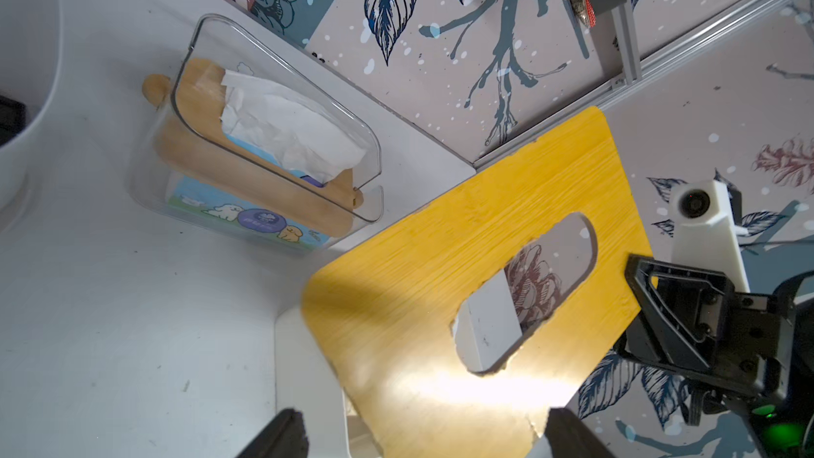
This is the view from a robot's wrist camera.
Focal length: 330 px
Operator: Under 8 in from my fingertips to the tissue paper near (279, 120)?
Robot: Nope.
